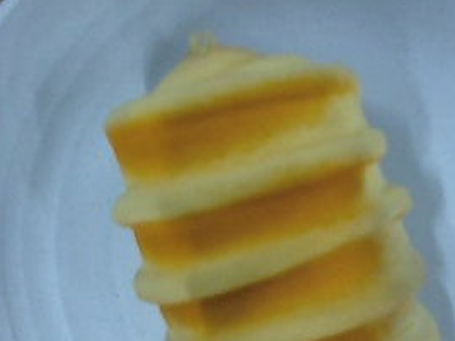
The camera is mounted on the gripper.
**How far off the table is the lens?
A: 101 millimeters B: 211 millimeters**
B

